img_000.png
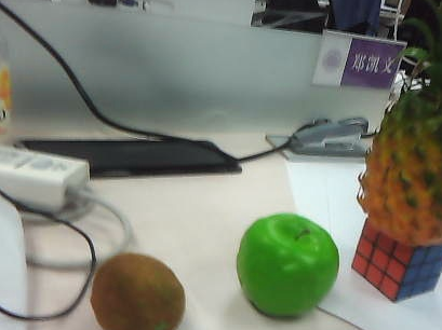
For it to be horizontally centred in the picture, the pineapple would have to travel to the left.
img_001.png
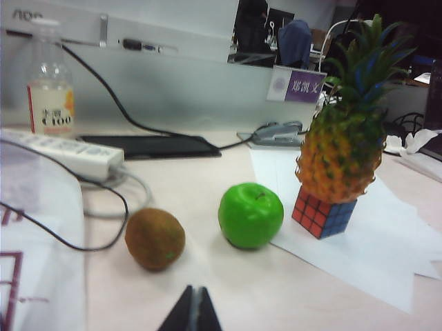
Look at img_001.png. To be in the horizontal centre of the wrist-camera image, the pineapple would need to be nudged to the left.
